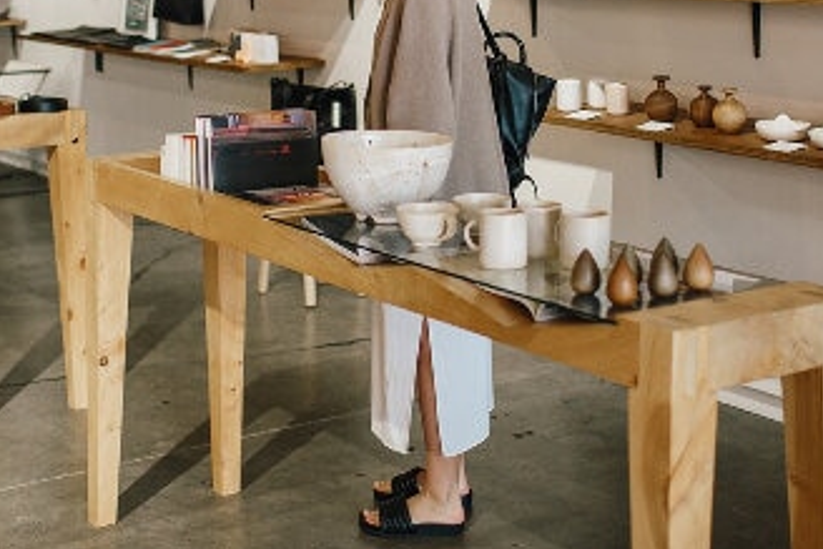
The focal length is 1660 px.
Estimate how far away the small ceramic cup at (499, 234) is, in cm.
308.6
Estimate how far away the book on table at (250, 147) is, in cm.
399.6
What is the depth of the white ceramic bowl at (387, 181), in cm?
346.9
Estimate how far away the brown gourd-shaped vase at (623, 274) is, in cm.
281.8
